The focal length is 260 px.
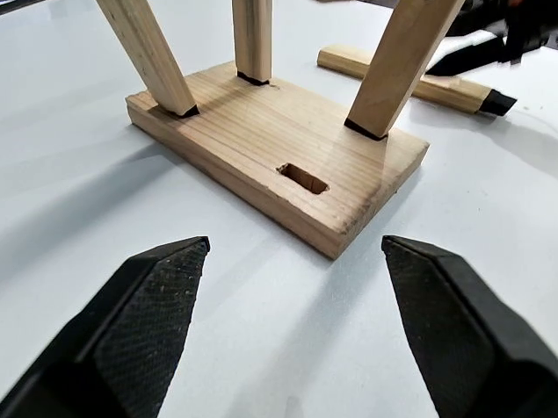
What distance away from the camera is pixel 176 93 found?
22.1cm

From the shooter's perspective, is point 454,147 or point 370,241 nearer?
point 370,241

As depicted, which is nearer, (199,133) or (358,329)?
(358,329)

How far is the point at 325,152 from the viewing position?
0.213 metres

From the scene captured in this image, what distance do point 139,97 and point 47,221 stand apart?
13.3 centimetres

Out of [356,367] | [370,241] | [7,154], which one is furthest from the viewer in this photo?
[7,154]

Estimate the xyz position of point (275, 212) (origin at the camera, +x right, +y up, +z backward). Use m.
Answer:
(-0.002, -0.002, -0.188)

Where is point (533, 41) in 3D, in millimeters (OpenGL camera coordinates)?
(234, 154, -241)

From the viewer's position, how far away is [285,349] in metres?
0.135

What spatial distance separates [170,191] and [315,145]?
12.0 centimetres

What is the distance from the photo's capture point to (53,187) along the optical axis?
21.0cm

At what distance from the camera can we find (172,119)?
0.232 m

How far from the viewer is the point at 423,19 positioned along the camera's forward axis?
172 mm

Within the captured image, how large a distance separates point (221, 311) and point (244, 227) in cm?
6.2

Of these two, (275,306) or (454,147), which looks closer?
(275,306)

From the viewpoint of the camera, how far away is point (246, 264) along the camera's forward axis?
0.552 feet

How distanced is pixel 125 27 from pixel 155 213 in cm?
12.7

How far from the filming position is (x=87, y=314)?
5.4cm

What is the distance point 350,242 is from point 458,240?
80 mm

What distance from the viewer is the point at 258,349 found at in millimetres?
135

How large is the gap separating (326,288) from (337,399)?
5.6 centimetres

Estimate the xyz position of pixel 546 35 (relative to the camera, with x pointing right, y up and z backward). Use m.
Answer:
(0.243, 0.158, -0.236)

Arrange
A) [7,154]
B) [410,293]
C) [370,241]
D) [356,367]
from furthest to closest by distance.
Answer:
[7,154], [370,241], [356,367], [410,293]
